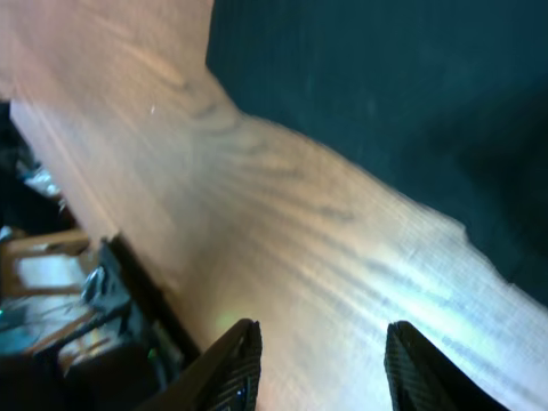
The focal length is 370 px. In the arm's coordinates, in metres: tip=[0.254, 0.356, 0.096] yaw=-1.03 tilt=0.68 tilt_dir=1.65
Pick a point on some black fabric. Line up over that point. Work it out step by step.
Black fabric: pixel (501, 103)
Spot straight below the gripper: (451, 251)
Gap right in the image ≈ 0.019 m
Gap up in the image ≈ 0.068 m
Image right, in the arm's axes = (cos(yaw), sin(yaw)) = (cos(-1.03), sin(-1.03)) = (0.515, -0.857)
Image up, in the arm's axes = (-sin(yaw), cos(yaw)) = (0.857, 0.515)
Move = gap right · image right + gap up · image up = 0.019 · (0.515, -0.857) + 0.068 · (0.857, 0.515) = (0.068, 0.019) m
Goal = tip + move = (0.254, 0.356) + (0.068, 0.019) = (0.322, 0.375) m
Distance to move = √(0.068² + 0.019²) = 0.071 m
Lined up before moving (within 0.02 m)? 0.071 ≥ 0.02, so no
